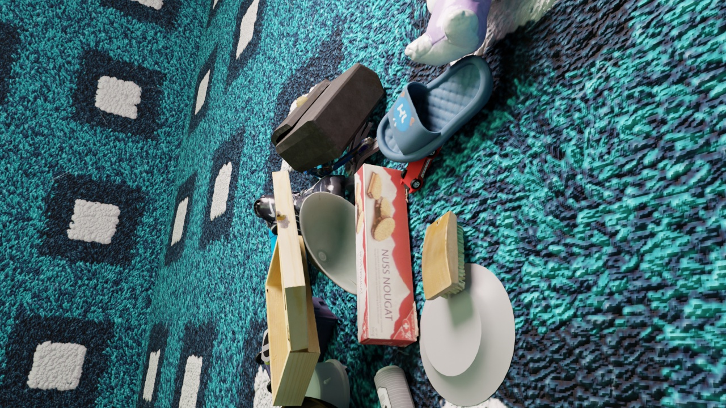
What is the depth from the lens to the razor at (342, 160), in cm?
90.9
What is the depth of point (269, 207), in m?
0.91
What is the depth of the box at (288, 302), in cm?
77.7
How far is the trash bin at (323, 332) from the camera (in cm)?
94.7
